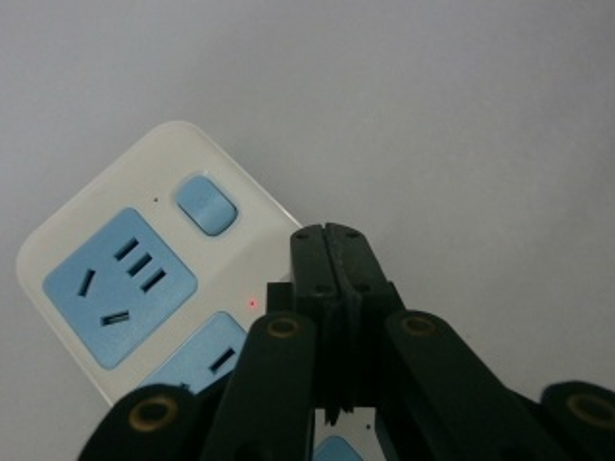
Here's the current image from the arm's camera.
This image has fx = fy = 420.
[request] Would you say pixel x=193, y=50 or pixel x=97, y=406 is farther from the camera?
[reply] Pixel x=193, y=50
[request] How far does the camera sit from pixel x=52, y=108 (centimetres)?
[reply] 16.7 centimeters
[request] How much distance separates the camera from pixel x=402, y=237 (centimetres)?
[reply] 14.7 centimeters
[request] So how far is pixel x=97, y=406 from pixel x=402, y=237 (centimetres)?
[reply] 11.8 centimeters
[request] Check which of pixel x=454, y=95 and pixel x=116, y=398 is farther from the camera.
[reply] Pixel x=454, y=95
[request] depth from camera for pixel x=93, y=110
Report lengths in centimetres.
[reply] 16.6 centimeters
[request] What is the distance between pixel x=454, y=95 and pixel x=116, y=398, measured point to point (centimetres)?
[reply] 15.4 centimeters
